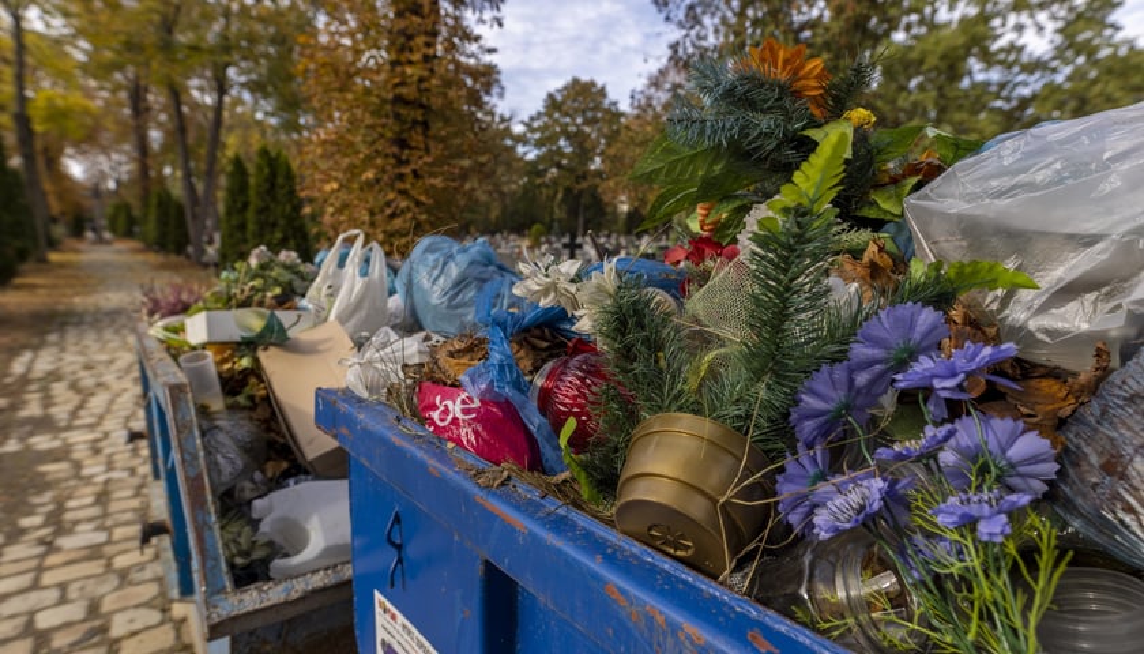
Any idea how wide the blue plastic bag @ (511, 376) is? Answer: 0.18 m.
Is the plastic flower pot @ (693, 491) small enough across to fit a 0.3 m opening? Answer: Yes.
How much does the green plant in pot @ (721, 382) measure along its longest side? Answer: 0.50 m.
